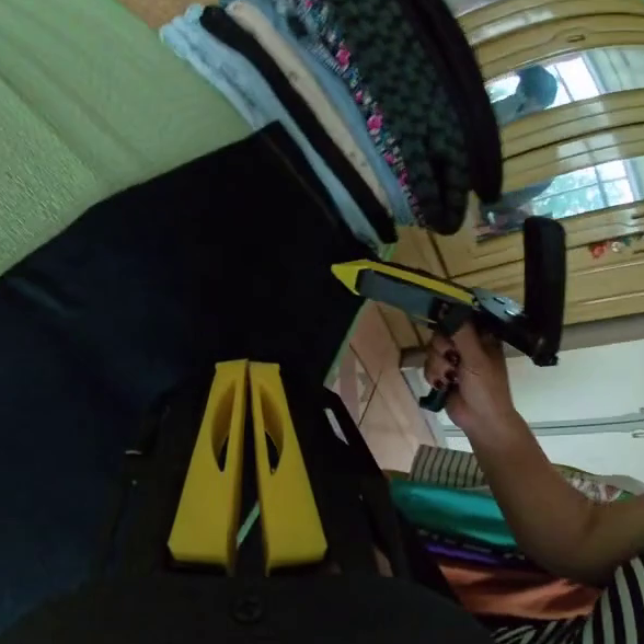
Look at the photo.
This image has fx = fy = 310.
Euclidean distance the surface at (15, 544) to the surface at (169, 585) = 11.9 inches
Euclidean distance the surface at (24, 297) to the surface at (73, 452) = 6.7 inches
Euclidean distance the surface at (23, 300) to the surface at (32, 357) = 2.5 inches
viewer distance to the surface at (23, 300) = 8.4 inches
the surface at (32, 357) observed depth = 8.1 inches
camera depth of the surface at (73, 452) = 8.2 inches
the surface at (169, 585) vs the surface at (15, 544) nearer camera = The surface at (169, 585)
